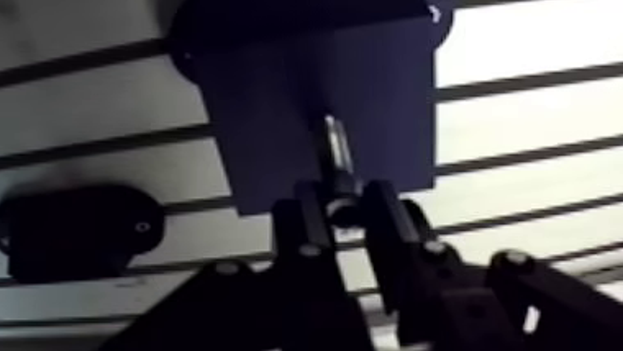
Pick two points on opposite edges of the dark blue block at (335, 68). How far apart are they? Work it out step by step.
Actual span ≈ 7.4 cm
Edge pixels: (198, 89), (435, 53)
Span in the image = √((435 - 198)² + (89 - 53)²) = 240 px
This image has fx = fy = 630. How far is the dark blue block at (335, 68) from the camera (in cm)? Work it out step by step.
Depth = focal length × actual span / span in the image = 630 × 7.4 / 240 = 19.4 cm
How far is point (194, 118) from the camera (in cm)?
29.5
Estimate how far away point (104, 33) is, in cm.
26.4
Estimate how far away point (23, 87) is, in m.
0.284
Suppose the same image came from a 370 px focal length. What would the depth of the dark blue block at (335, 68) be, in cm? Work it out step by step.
Depth = focal length × actual span / span in the image = 370 × 7.4 / 240 = 11.4 cm
